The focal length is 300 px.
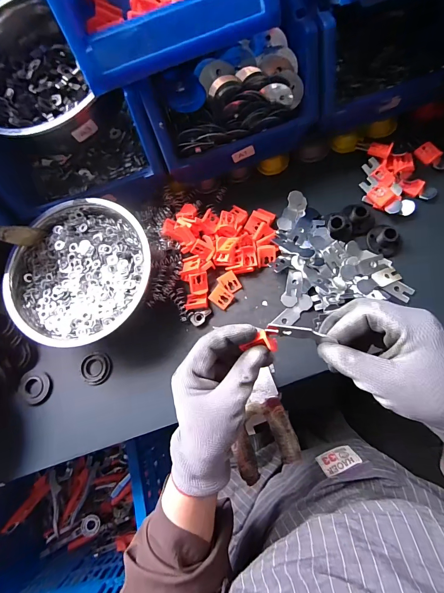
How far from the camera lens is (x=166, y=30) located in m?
0.277

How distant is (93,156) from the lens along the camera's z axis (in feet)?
1.431

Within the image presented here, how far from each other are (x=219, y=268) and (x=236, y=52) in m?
0.262

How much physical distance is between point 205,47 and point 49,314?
0.344 m

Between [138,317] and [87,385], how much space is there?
115mm

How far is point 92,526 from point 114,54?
1009 mm

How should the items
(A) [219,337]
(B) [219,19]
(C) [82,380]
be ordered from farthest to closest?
(C) [82,380] → (B) [219,19] → (A) [219,337]

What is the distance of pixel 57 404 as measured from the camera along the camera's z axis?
0.409 meters

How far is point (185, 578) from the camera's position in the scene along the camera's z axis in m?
0.266

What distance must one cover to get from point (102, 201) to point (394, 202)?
1.269 feet

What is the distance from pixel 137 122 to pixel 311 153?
24.5cm

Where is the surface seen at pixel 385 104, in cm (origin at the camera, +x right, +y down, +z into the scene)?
(21.4, -25.0, 38.7)

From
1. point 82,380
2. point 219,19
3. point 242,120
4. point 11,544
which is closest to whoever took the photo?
point 219,19

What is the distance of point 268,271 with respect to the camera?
0.408m

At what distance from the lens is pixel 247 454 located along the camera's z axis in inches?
13.20

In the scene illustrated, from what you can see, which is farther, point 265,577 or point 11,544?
point 11,544

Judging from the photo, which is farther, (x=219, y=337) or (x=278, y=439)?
(x=278, y=439)

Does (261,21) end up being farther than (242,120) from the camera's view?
No

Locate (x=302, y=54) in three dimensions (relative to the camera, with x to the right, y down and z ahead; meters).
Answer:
(0.089, -0.268, 0.330)

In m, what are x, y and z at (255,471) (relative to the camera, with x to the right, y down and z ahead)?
(0.037, 0.195, 0.331)

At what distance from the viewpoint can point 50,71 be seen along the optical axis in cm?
40.2

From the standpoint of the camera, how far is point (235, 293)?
0.409 metres

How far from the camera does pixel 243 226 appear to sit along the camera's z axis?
1.368 feet
